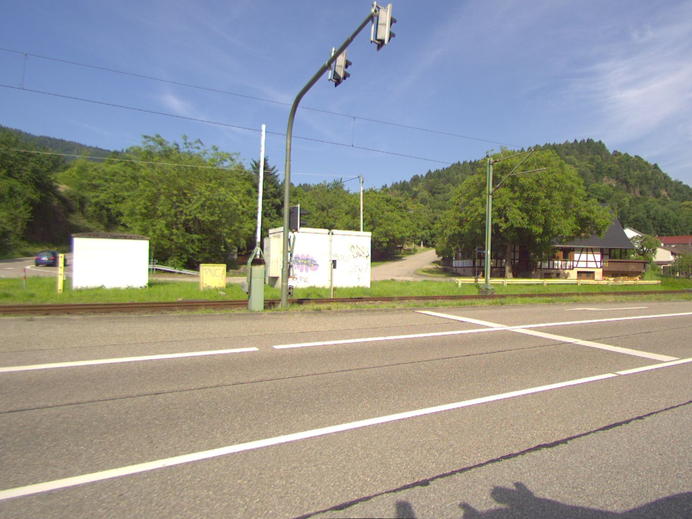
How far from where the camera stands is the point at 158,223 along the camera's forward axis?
37459mm

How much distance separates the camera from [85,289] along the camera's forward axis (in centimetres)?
1654

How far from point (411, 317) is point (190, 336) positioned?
5.27 meters

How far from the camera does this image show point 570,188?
36.8 metres

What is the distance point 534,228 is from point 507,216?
5.92 metres

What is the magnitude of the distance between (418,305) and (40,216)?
273 feet

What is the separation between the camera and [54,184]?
7408cm

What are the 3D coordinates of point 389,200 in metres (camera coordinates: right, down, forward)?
(8.11, -10.47, 78.18)

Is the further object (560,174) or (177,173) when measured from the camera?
(177,173)

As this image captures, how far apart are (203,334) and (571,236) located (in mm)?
43439

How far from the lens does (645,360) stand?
6.31 meters

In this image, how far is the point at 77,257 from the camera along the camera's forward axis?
18.9 metres

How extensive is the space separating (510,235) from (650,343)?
113 feet

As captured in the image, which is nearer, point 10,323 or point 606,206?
point 10,323

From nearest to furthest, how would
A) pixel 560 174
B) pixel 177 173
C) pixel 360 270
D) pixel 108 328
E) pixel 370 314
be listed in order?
pixel 108 328 → pixel 370 314 → pixel 360 270 → pixel 560 174 → pixel 177 173

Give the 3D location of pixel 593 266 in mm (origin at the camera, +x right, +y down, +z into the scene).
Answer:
(28476, 775, 47123)

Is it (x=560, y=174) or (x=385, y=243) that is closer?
(x=560, y=174)

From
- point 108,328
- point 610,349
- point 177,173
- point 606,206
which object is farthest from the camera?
point 177,173

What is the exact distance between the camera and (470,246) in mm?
43523

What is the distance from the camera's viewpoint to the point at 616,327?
966 cm

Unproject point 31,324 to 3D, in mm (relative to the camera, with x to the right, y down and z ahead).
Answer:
(-6172, 1226, 8823)

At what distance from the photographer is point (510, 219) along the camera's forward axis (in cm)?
3640

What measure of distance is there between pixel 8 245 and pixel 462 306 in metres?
67.1
